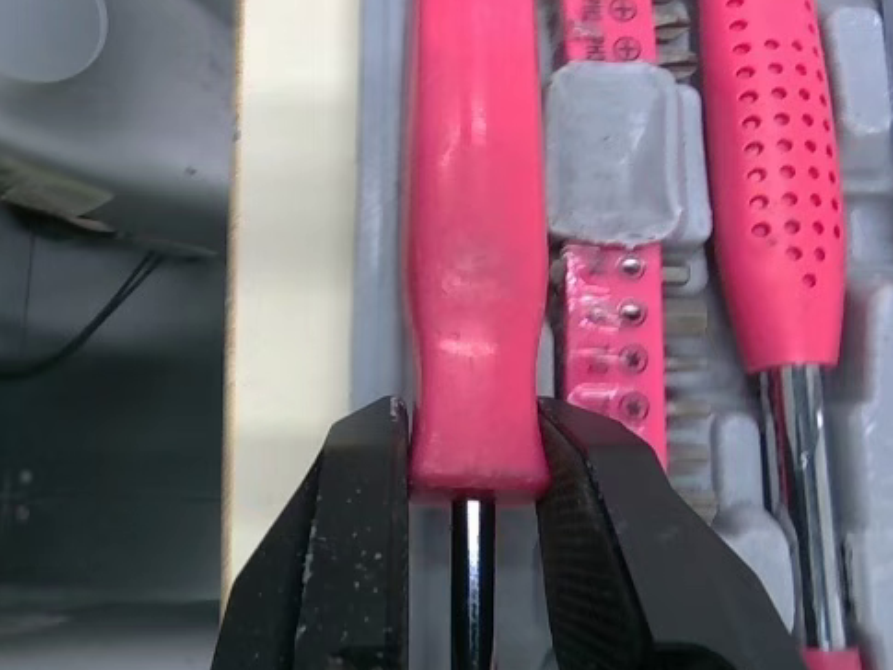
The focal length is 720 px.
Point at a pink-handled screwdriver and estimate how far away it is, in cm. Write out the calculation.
Pixel: (472, 247)
Endpoints: (421, 376), (535, 373)
Apparent size = √((535 - 421)² + (376 - 373)²) = 114 px
Actual size ≈ 1.5 cm
Depth = focal length × actual size / apparent size = 720 × 1.5 / 114 = 9.5 cm
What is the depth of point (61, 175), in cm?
22.9
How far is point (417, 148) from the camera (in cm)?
10.6
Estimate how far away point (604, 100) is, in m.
0.121
